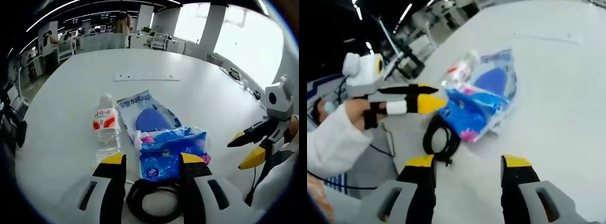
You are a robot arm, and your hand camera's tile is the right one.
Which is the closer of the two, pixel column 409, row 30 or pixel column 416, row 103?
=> That's pixel column 416, row 103.
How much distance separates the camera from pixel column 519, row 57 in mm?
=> It's about 246 millimeters away.
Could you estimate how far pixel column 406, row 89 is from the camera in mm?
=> Pixel column 406, row 89 sits about 240 millimeters away.
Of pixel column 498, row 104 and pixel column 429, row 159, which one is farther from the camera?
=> I think pixel column 498, row 104.
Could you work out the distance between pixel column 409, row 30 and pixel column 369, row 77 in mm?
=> 5023 millimeters or so.
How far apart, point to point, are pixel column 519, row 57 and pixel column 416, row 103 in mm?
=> Somewhere around 265 millimeters.
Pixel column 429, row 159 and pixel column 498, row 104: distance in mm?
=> Around 128 millimeters, point to point.
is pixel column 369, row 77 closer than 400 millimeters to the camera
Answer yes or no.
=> yes
